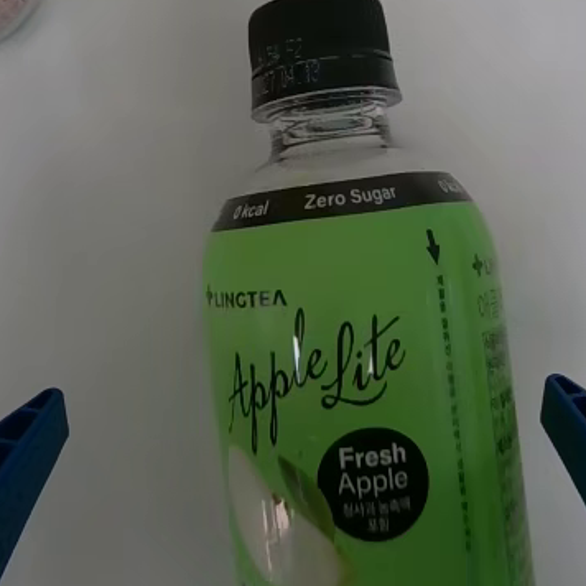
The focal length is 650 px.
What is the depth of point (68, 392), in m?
0.168
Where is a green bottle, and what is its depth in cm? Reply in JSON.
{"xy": [366, 427], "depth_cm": 11.0}
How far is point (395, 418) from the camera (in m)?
0.110
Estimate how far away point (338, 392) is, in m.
0.111
